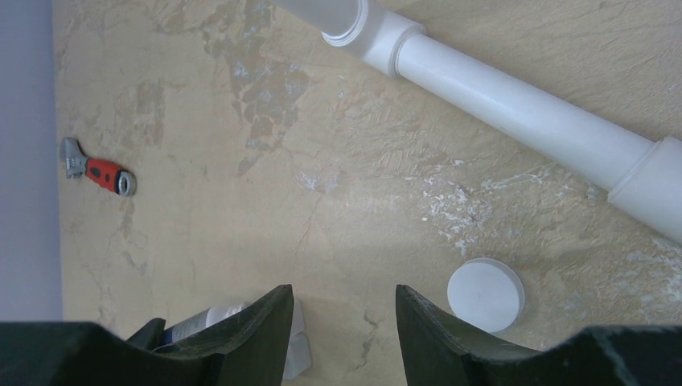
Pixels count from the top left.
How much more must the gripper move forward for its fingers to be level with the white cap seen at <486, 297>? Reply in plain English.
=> For the fingertips to be even with the white cap seen at <486, 297>, the arm must advance 18 millimeters.
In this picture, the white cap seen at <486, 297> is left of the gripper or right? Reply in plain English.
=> The side of the gripper that the white cap seen at <486, 297> is on is the right.
